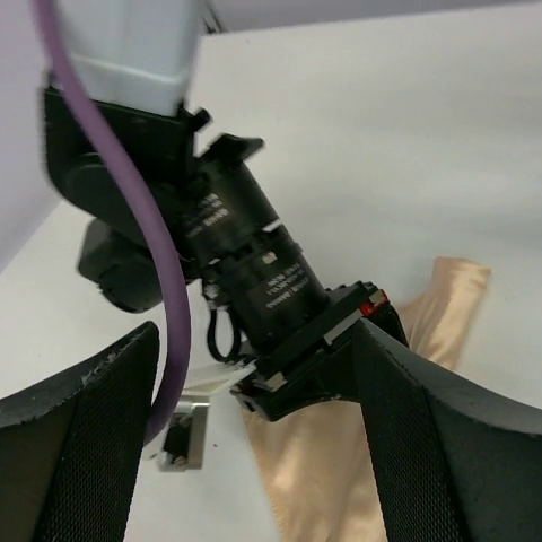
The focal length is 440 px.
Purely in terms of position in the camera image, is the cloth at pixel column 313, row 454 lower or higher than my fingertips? The cloth at pixel column 313, row 454 is lower in the camera image.
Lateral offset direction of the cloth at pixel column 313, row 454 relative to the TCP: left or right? Right, as far as I can tell.
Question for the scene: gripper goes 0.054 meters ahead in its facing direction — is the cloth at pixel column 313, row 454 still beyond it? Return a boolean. false
